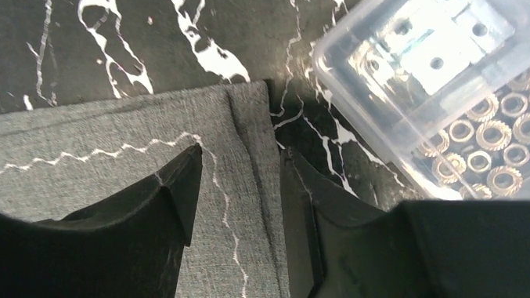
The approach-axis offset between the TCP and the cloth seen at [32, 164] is 30 millimeters.
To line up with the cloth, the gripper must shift left.
